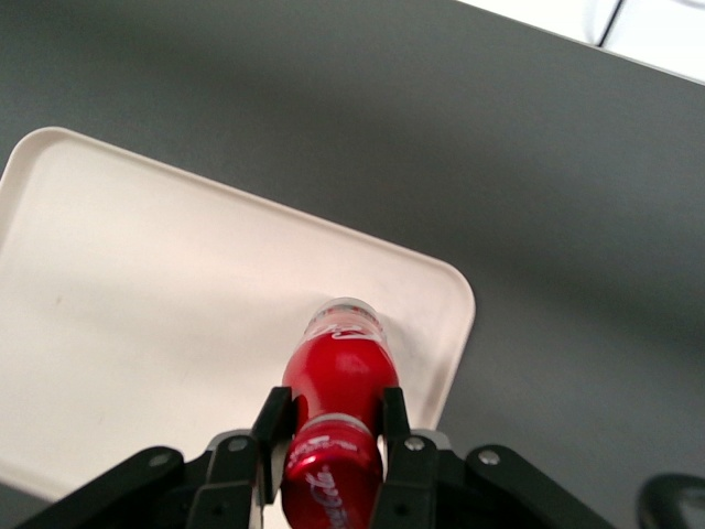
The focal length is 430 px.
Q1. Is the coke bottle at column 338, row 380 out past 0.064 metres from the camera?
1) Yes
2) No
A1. 1

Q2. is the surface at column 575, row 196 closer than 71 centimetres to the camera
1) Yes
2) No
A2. 1

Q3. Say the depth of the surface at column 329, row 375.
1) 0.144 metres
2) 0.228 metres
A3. 1

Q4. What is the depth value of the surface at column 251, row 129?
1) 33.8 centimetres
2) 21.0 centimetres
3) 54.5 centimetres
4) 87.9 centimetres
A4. 1

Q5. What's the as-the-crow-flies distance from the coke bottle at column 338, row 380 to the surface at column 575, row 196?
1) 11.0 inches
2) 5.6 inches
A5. 1

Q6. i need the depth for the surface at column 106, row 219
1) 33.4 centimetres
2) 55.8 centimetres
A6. 1

